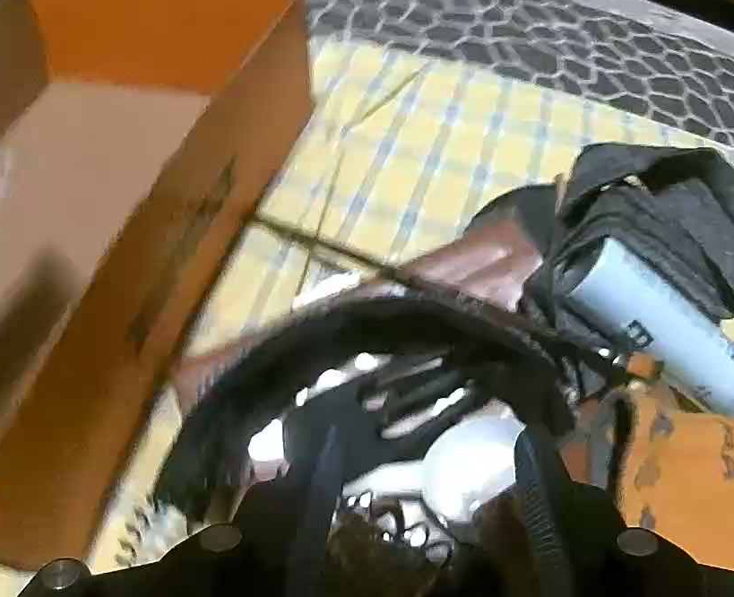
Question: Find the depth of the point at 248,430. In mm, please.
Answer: 198 millimetres

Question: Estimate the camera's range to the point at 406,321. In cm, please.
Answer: 20.6 centimetres

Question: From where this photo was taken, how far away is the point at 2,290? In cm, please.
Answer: 26.9 centimetres

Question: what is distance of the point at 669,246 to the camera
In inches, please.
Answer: 8.7 inches

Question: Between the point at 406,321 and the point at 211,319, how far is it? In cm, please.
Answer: 10.3 centimetres

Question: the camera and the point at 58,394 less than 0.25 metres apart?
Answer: Yes

